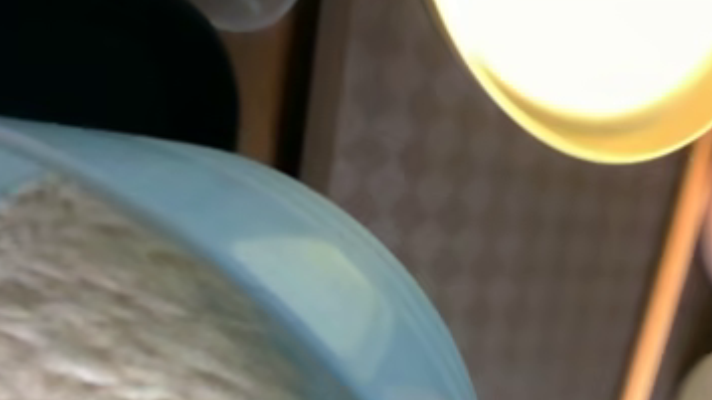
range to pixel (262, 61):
19 centimetres.
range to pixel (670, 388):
29 centimetres.
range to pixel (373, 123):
21 centimetres.
